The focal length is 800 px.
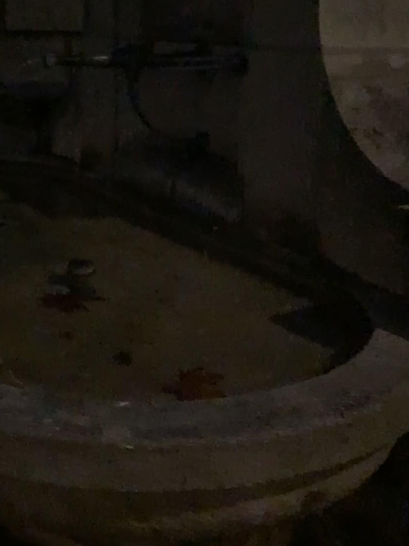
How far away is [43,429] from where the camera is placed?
1300mm

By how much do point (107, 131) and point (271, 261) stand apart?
127 cm

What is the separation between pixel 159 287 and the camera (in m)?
3.12

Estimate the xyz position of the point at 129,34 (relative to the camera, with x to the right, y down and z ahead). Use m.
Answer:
(-0.29, -0.92, 3.01)

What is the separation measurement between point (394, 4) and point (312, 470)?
1320mm

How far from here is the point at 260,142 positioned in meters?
2.32

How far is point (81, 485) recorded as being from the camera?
1.32 m

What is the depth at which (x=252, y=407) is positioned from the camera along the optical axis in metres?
1.41

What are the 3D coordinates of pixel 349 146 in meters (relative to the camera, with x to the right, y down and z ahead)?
(0.36, -0.32, 1.99)

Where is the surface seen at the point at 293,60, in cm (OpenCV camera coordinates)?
(24, -57, 211)

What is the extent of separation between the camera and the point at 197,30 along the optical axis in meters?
2.69

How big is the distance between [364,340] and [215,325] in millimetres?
832

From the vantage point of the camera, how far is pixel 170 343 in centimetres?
308

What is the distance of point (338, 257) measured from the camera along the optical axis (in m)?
2.08

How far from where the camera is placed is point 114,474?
1288 mm
